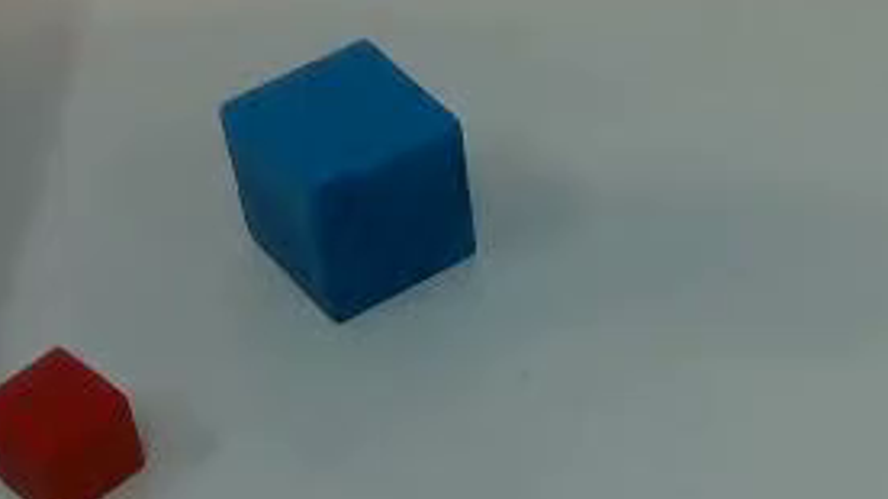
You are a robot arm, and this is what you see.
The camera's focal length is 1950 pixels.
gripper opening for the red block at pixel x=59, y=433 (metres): 0.037
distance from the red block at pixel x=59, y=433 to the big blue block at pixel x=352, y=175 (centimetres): 10.3
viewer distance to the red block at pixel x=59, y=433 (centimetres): 49.7
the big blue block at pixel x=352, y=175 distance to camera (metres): 0.524
